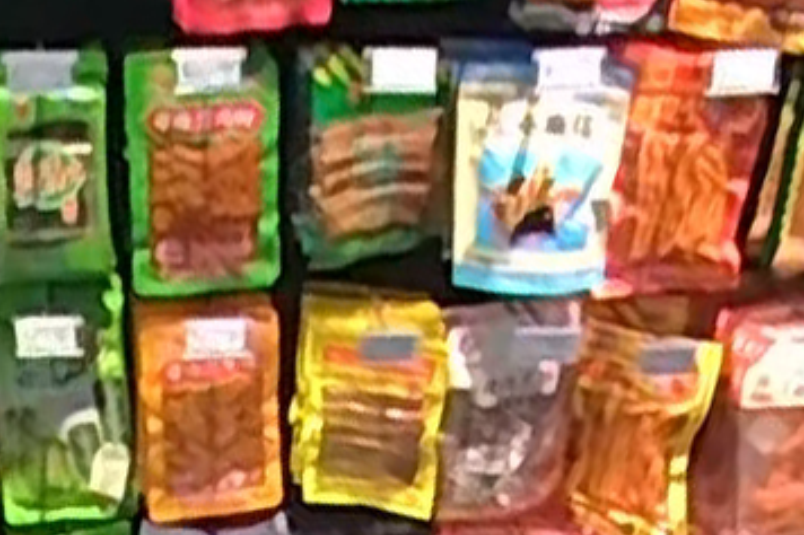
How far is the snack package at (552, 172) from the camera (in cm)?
189.4
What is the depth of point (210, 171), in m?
1.826
